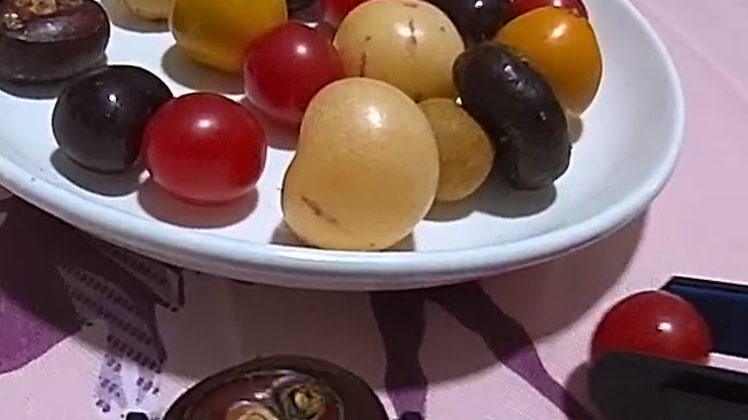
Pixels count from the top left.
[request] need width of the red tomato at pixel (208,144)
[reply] about 2.9 cm
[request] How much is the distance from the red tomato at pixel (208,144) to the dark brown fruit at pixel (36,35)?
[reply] about 7.6 cm
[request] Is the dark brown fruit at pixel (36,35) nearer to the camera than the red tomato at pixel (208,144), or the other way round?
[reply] the red tomato
